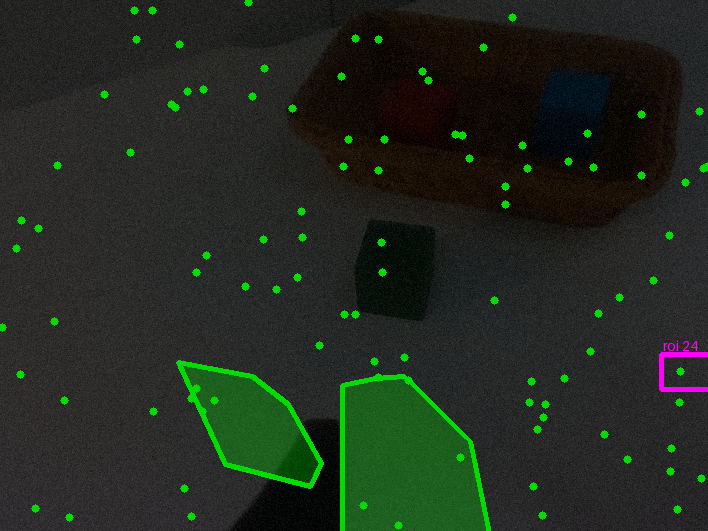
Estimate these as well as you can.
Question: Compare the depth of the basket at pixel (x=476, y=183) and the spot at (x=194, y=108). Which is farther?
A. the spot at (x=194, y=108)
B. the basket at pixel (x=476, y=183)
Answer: A

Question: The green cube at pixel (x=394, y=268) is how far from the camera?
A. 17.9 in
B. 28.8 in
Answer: A

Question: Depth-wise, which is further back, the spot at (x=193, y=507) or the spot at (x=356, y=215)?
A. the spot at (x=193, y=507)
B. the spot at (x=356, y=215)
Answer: B

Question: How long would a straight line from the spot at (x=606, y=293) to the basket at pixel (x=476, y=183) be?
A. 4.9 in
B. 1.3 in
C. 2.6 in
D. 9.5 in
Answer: A

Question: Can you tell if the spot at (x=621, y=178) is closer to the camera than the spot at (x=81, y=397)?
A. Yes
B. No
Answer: B

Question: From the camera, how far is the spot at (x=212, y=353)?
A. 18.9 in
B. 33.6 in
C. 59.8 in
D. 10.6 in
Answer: A

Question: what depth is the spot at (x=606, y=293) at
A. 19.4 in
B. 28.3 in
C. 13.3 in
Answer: A

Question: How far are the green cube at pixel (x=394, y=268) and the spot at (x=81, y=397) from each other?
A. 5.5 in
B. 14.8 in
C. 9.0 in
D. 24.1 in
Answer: C

